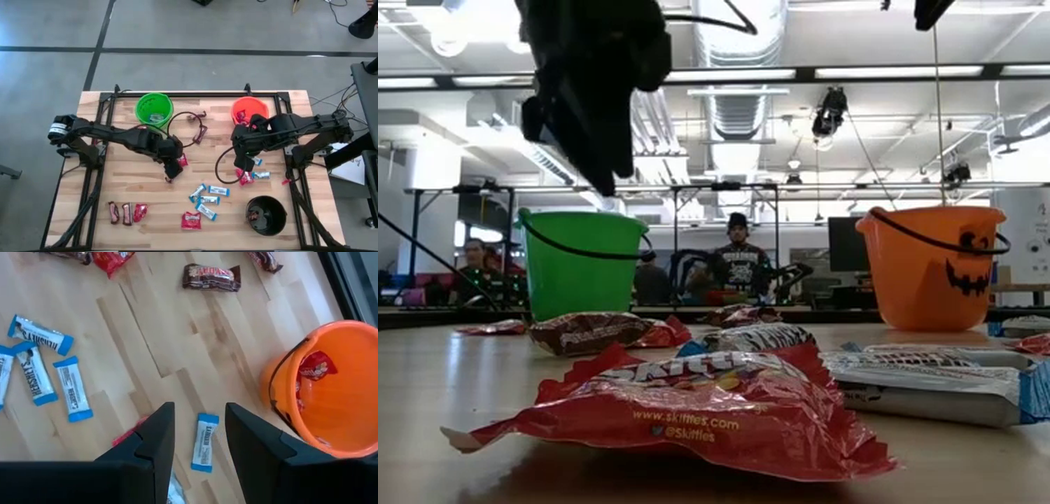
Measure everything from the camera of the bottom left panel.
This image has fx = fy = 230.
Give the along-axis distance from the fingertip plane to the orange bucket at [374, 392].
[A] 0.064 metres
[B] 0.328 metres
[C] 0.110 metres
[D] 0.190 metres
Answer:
D
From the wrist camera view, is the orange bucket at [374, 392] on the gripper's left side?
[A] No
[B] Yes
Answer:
A
